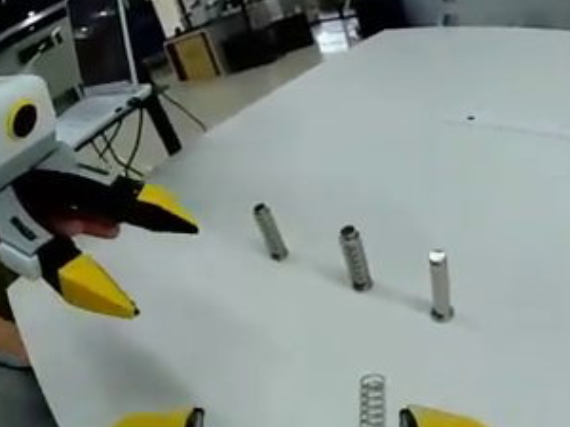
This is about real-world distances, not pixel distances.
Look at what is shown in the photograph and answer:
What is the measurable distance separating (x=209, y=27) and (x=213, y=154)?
15.031ft

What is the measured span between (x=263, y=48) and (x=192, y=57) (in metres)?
0.938

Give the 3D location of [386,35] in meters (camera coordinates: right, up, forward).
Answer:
(0.295, 0.530, 1.079)

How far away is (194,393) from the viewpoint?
0.281 m

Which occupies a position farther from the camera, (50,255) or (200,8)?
(200,8)

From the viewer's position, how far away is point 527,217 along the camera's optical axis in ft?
1.045

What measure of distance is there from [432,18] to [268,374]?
14.239ft

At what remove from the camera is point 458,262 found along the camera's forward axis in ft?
1.003

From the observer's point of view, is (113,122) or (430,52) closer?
(113,122)

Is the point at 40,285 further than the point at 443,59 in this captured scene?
No

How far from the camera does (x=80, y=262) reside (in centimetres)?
20.8

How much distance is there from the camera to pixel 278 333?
0.309m

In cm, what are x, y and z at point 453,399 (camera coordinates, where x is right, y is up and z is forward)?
(10.4, -11.4, 21.4)

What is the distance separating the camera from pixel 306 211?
43.8 cm

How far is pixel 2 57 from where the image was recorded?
4555 millimetres

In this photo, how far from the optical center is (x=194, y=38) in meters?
4.717

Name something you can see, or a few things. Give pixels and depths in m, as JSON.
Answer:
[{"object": "loose spring", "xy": [371, 414], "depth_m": 0.226}]

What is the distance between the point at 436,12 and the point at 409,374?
4300 millimetres
